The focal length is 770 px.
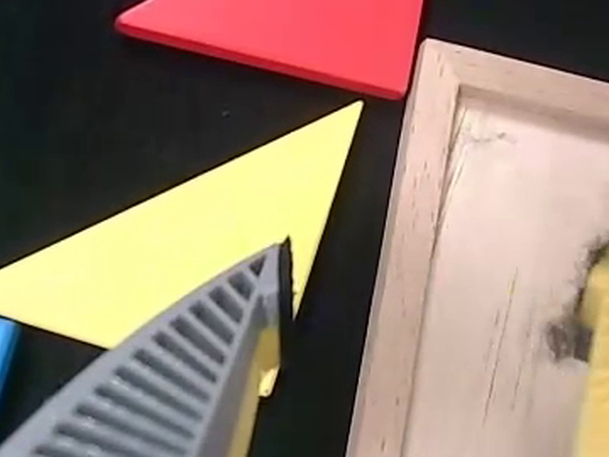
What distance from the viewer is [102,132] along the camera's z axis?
17.1cm

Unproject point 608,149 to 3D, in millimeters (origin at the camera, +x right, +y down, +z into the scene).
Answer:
(73, -19, 182)

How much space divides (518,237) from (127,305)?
0.290ft

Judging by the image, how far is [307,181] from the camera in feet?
0.549

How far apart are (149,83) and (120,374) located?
9.0 cm

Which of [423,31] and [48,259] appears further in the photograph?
[423,31]

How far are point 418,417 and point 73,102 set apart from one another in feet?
0.336

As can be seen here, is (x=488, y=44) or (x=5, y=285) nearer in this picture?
(x=5, y=285)

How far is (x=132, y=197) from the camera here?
171 mm

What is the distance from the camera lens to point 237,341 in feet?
0.352

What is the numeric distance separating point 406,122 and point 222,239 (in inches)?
1.96

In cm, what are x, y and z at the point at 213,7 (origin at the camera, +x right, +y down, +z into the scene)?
(-2.0, -4.9, 16.8)

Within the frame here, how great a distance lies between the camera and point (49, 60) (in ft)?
0.560

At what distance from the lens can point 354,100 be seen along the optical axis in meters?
0.177

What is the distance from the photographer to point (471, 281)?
176 millimetres

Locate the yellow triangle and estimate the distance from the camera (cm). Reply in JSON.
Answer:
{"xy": [178, 242], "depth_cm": 16.4}

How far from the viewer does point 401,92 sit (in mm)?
173
